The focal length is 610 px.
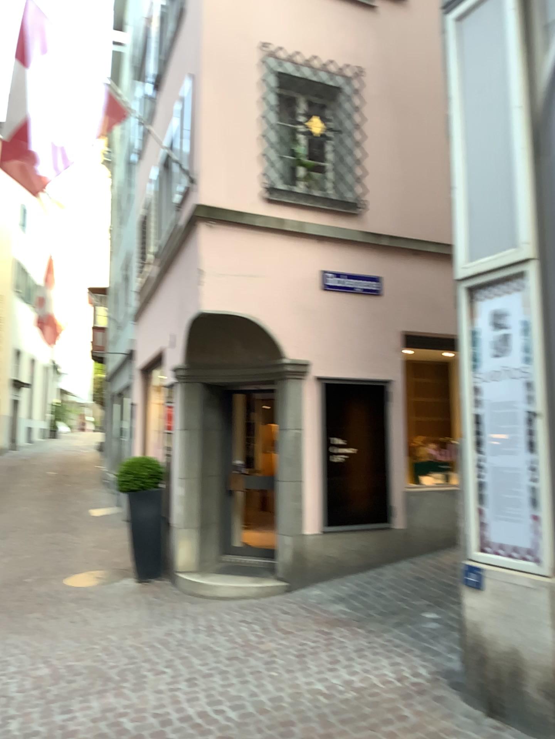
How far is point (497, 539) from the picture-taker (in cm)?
331

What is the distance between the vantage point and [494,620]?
3.18 m

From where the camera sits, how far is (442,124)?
15.8 ft

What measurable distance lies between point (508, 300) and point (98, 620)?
394 cm

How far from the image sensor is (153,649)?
167 inches

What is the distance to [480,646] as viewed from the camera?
3.26m

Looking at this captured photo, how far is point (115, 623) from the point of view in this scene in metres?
4.82

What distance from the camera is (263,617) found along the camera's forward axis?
4906 mm

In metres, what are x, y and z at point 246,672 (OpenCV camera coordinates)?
(-0.19, 1.93, 3.80)

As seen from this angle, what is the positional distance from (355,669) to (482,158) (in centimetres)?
315

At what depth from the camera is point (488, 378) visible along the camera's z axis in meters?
3.39

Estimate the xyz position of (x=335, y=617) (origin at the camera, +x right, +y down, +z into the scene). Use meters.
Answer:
(0.47, 2.04, 4.85)

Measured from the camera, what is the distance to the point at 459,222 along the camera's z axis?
3.53 m

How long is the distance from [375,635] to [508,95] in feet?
11.9

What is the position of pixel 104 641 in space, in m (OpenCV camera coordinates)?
(-1.25, 2.03, 4.43)

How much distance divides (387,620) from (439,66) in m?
4.24
